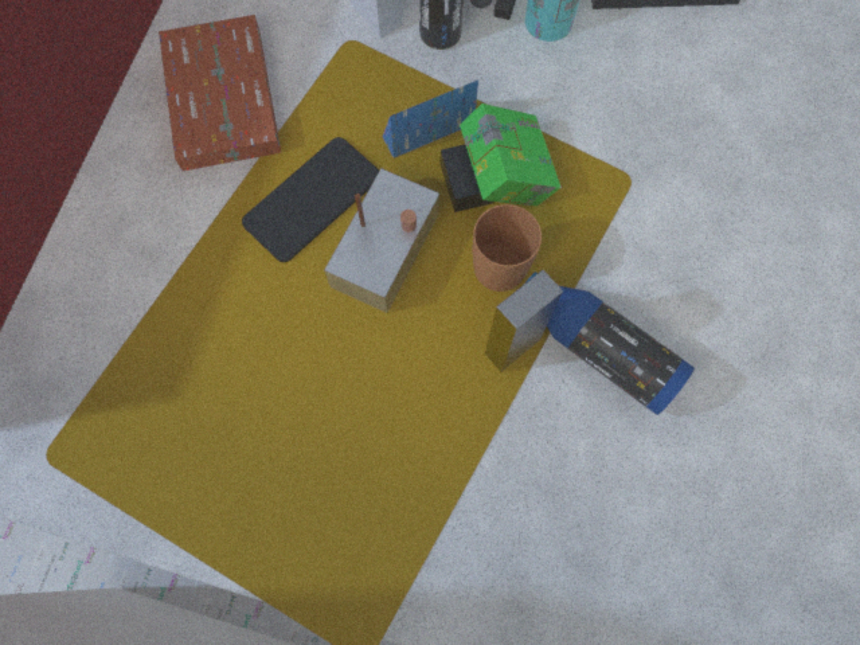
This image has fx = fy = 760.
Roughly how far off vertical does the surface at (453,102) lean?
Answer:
approximately 0°
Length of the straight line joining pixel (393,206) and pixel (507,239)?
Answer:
approximately 5 inches
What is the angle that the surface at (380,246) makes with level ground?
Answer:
approximately 0°
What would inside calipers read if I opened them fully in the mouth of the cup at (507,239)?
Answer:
approximately 3 inches
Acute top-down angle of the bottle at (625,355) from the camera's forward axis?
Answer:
approximately 51°
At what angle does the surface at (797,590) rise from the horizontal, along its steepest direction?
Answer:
approximately 0°
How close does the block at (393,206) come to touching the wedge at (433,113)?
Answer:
approximately 2 inches
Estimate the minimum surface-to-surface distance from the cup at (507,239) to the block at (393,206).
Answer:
approximately 2 inches
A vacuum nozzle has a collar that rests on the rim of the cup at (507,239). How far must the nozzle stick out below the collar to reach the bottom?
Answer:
approximately 3 inches
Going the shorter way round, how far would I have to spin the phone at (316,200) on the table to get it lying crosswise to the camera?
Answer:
approximately 46°
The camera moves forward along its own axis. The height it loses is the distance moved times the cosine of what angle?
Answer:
approximately 18°
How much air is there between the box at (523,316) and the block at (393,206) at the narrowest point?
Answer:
approximately 5 inches
